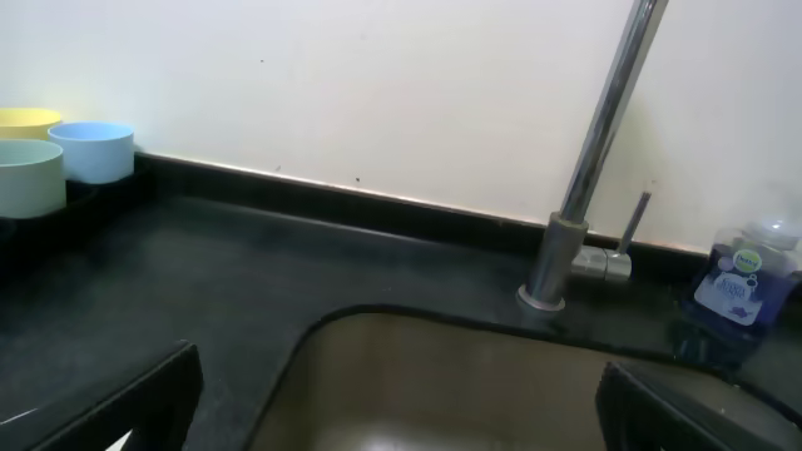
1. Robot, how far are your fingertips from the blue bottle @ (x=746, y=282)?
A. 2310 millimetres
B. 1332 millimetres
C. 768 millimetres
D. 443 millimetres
D.
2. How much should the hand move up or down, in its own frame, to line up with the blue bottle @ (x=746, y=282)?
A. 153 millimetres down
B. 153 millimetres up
A.
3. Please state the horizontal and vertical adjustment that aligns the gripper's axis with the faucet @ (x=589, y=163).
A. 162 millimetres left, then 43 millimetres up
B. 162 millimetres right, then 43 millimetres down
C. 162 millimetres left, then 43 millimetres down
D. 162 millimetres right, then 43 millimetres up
B.
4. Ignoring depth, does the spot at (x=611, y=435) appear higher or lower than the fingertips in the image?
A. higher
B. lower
B.
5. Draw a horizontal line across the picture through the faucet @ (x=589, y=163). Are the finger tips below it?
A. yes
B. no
A.
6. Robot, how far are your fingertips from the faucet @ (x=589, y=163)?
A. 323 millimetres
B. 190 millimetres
A.
